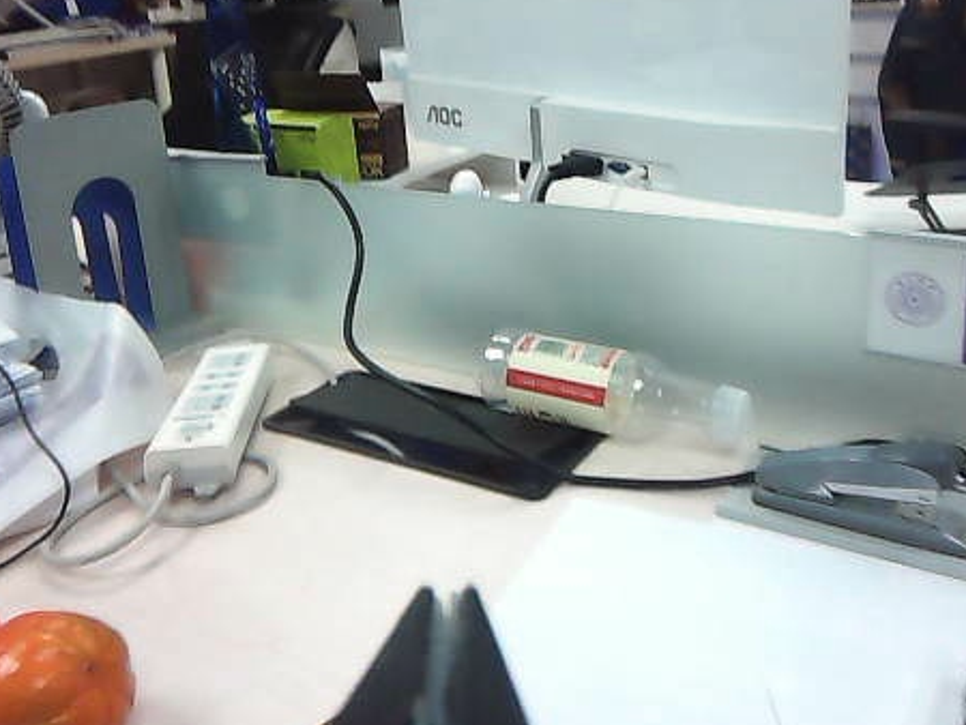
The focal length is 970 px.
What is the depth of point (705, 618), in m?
0.545
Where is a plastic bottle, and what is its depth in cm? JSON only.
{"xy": [597, 387], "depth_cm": 71.9}
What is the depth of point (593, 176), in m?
0.928
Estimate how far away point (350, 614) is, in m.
0.568
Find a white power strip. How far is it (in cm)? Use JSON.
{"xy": [196, 449], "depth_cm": 68.2}
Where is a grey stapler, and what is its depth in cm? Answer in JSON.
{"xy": [864, 487], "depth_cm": 60.3}
